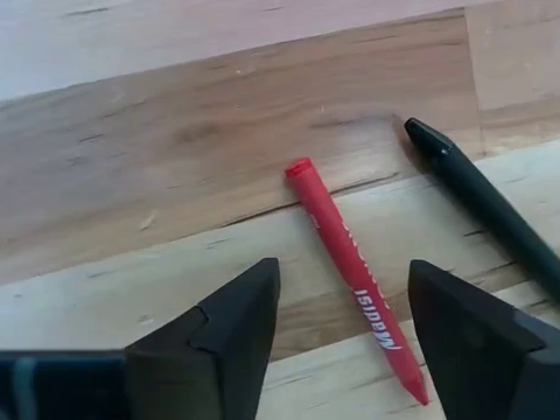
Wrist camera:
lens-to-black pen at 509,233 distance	0.099 metres.
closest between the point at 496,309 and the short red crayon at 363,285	The point at 496,309.
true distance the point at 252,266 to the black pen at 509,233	0.071 metres.
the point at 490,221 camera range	0.099 metres.
